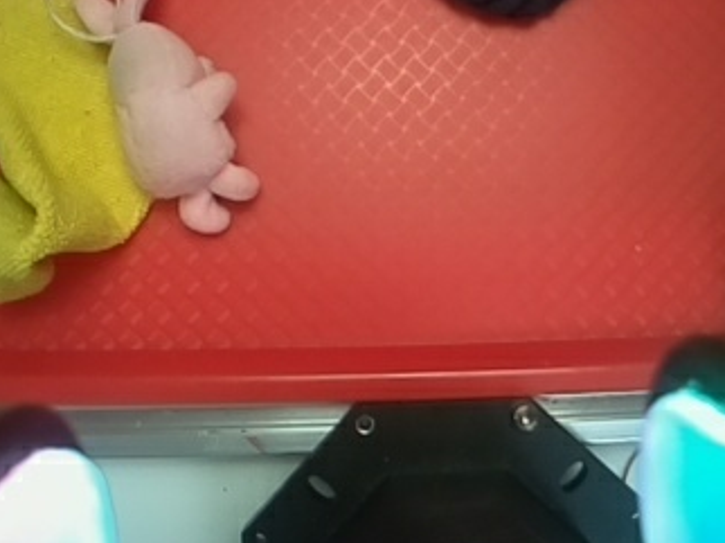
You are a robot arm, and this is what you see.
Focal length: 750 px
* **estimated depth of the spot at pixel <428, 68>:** 28.7 cm
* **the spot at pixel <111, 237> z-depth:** 27.8 cm
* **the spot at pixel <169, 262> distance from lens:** 29.1 cm
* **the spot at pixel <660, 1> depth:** 28.5 cm
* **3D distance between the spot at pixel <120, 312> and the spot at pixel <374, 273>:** 9.9 cm
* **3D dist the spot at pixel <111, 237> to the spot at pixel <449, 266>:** 12.8 cm
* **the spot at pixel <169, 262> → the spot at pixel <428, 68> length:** 12.6 cm
